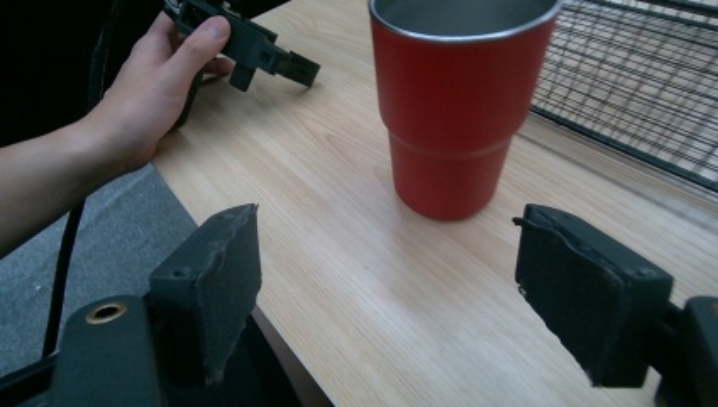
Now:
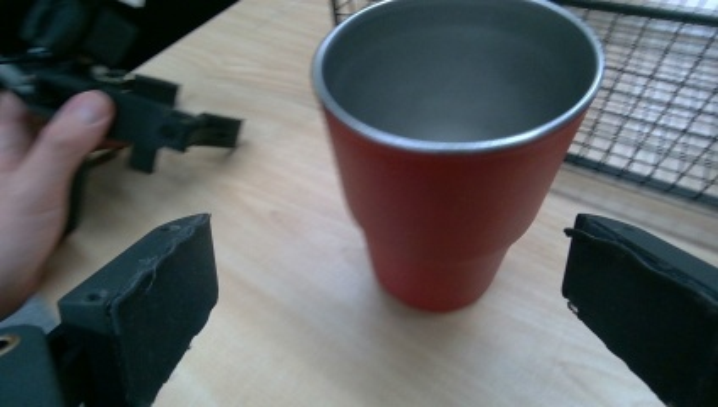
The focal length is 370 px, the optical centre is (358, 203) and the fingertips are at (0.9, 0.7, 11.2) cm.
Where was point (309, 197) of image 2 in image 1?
[358, 129]
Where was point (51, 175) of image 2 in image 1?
[184, 71]
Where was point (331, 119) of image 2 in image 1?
[374, 22]
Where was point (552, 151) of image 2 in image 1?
[532, 50]
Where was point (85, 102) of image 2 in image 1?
[215, 23]
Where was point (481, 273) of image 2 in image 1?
[485, 175]
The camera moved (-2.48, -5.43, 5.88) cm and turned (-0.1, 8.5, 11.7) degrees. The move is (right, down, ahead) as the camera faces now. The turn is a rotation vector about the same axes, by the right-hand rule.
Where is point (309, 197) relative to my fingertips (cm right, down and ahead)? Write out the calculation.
Match in image 1: (358, 129)
Lens distortion: small
Without the rotation = (358, 129) rotated by (0.1, -8.5, -11.7) degrees = (288, 134)
Disparity in y = 134 − 197 = -63 px
Pixels from centre = 134 − 203 = -69 px
Depth = (focal length × move down − pixels from centre × move ahead) / disparity = (370 × (-5.43) − (-69) × 5.88) / (-63) = (-2009.1 − (-405.72)) / (-63) = -1603.38 / (-63) = 25.5 cm
Right of the camera = (x − centre x) × depth / focal length = (309 − 358) × 25.5 / 370 = -3.4 cm
Down from the camera = (y − centre y) × depth / focal length = (197 − 203) × 25.5 / 370 = -0.4 cm
Offset = (right, down, depth) − fingertips = (-3.4, -0.4, 25.5) − (0.9, 0.7, 11.2) = (-4.3, -1.1, 14.3) cm
Between the fingers? no
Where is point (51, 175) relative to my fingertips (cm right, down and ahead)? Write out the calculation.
Match in image 1: (184, 71)
Lens distortion: small
Without the rotation = (184, 71) rotated by (0.1, -8.5, -11.7) degrees = (85, 105)
Disparity in y = 105 − 175 = -70 px
Pixels from centre = 105 − 203 = -98 px
Depth = (focal length × move down − pixels from centre × move ahead) / disparity = (370 × (-5.43) − (-98) × 5.88) / (-70) = (-2009.1 − (-576.24)) / (-70) = -1432.86 / (-70) = 20.5 cm
Right of the camera ≈ -17.2 cm
Down from the camera ≈ -1.5 cm
Offset = (right, down, depth) − fingertips = (-17.2, -1.5, 20.5) − (0.9, 0.7, 11.2) = (-18.1, -2.2, 9.3) cm
Between the fingers? no
